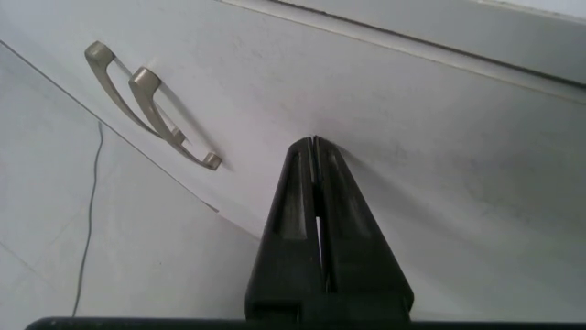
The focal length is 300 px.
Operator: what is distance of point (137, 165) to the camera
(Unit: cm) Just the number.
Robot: 106.1
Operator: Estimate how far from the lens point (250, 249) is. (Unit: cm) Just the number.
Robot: 87.0
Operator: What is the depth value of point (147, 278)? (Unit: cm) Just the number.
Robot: 88.7
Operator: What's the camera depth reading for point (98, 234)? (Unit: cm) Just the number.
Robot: 97.4
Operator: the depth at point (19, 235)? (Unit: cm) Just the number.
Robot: 103.1
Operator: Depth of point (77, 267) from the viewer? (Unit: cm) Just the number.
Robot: 94.1
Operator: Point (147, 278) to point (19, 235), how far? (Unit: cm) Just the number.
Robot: 53.9
